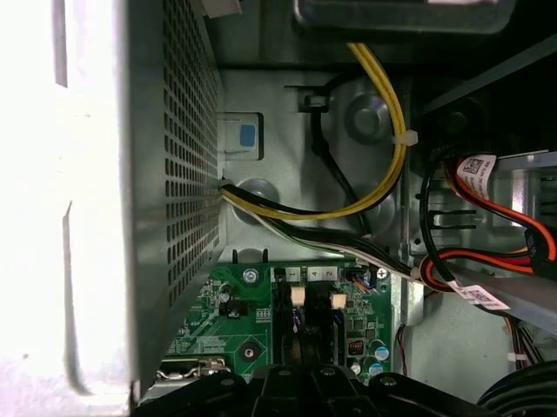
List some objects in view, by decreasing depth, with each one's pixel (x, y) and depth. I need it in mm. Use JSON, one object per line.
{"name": "black cable", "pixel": [320, 148], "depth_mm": 198}
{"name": "green motherboard", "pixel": [230, 320], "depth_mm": 190}
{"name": "black cable", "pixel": [246, 195], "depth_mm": 170}
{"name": "white cable tie", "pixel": [513, 357], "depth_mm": 160}
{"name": "black cable", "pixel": [439, 263], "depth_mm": 136}
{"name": "white cable tie", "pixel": [409, 138], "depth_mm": 123}
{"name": "yellow cable", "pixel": [361, 52], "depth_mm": 112}

